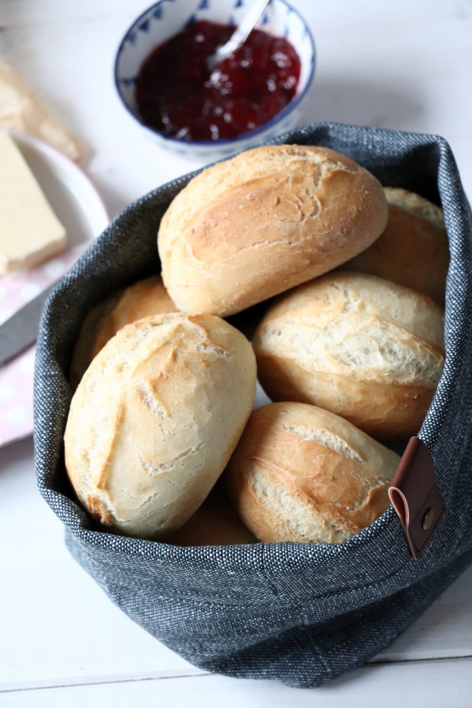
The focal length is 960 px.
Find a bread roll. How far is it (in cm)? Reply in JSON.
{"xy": [266, 226], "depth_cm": 44.0}
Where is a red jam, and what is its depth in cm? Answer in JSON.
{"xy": [219, 93], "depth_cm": 61.1}
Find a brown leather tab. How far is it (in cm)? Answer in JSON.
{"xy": [417, 495], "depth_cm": 39.9}
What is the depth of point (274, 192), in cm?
44.4
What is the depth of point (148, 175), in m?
0.649
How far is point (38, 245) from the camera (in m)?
0.605
